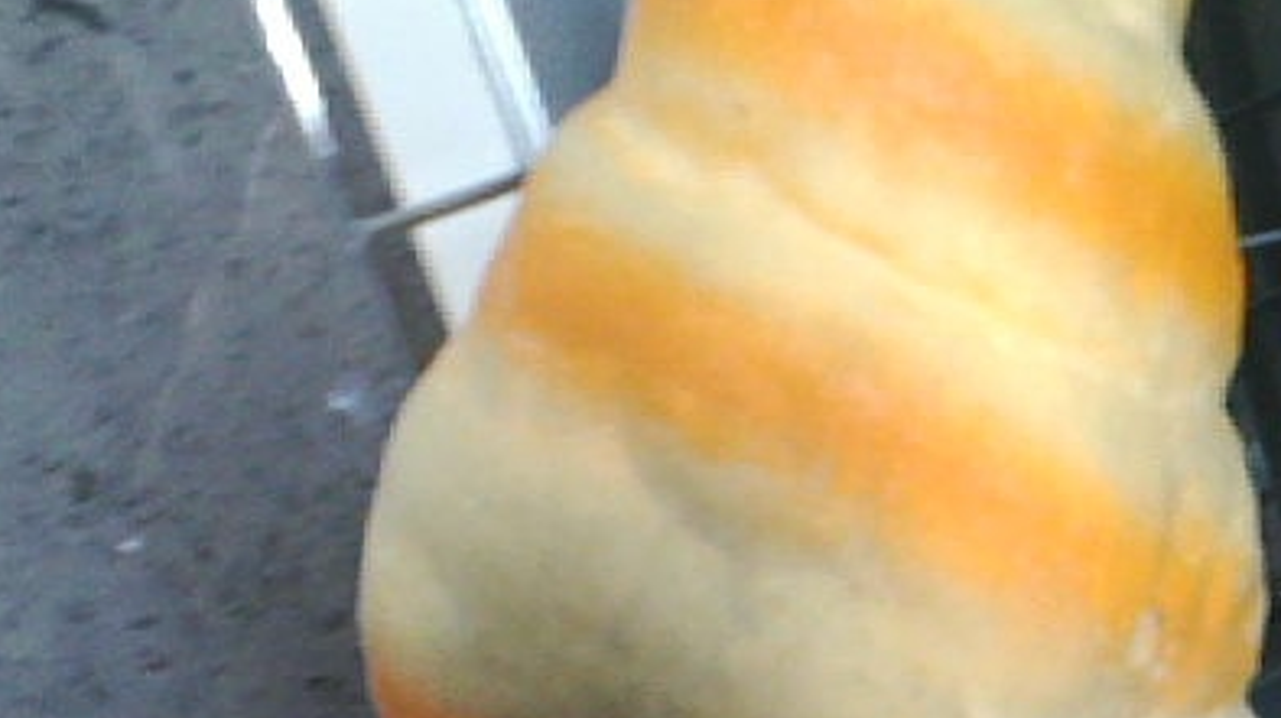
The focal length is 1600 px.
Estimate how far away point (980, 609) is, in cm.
10.4
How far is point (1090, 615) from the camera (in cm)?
10.7
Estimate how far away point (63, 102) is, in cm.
21.0
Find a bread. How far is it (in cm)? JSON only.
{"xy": [856, 352], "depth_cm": 10.4}
